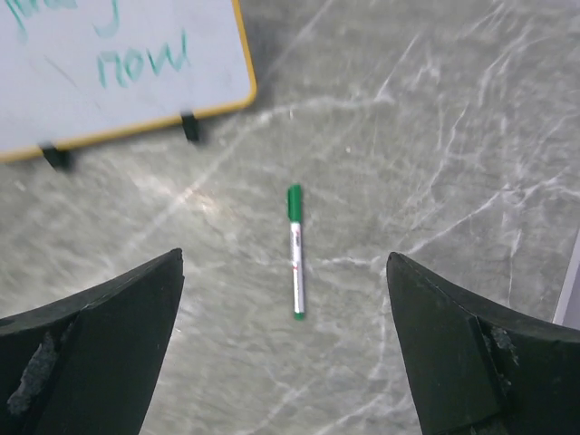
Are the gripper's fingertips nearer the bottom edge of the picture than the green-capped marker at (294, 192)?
yes

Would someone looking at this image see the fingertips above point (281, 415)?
yes

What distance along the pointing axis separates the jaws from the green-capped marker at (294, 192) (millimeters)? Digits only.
185

